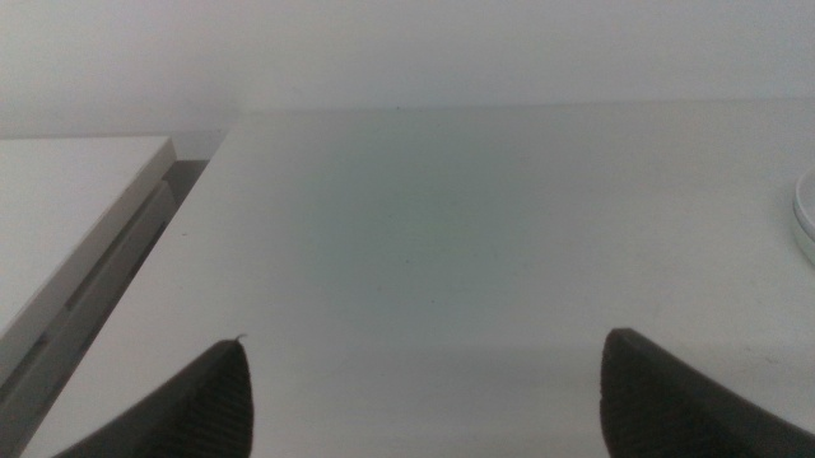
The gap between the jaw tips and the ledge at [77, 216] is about 0.441 m.
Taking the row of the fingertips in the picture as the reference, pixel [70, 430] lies below it.
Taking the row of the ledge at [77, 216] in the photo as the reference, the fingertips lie below it.
